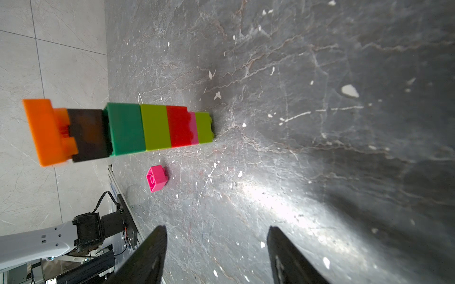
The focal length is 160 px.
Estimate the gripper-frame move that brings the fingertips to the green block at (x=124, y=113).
2.5 inches left, 2.2 inches up and 1.5 inches forward
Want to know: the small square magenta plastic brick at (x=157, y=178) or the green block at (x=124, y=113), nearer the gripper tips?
green block
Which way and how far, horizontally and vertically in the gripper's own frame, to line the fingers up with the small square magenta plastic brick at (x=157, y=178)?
4.1 inches left and 3.1 inches down
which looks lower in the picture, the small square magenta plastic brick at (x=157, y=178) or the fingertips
the fingertips
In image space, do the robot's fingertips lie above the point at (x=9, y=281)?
yes
